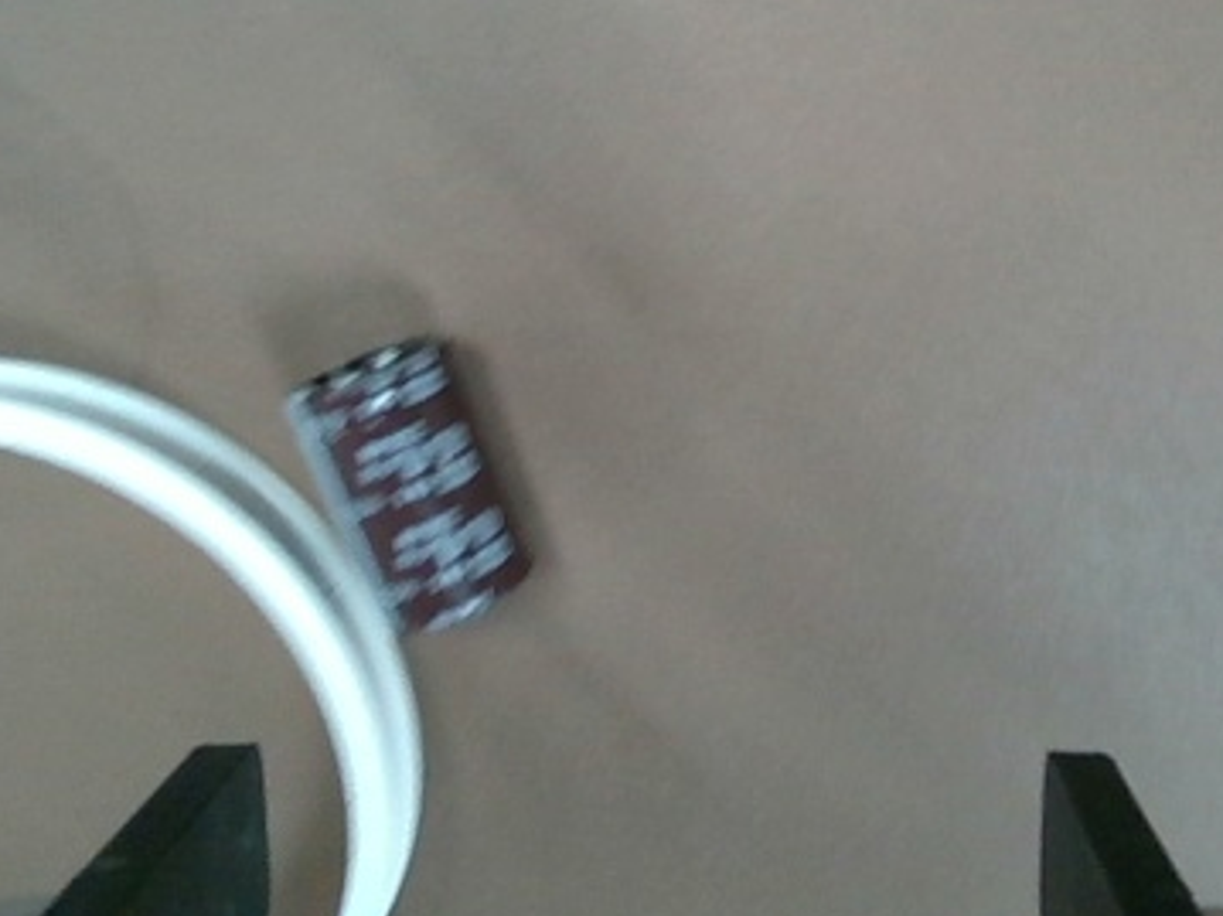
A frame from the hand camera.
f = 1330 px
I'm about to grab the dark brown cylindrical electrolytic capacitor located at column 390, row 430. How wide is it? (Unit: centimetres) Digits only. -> 2.8
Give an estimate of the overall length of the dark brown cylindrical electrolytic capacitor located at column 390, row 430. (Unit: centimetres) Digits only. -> 4.8
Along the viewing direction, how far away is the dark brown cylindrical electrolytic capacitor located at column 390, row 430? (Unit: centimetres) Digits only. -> 22.2
